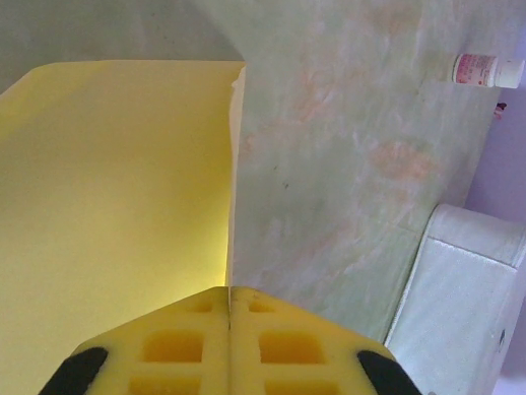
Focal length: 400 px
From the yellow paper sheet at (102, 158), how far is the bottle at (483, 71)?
36.7 cm
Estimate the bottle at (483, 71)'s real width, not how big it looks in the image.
2.7 cm
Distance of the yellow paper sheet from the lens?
12.0 cm
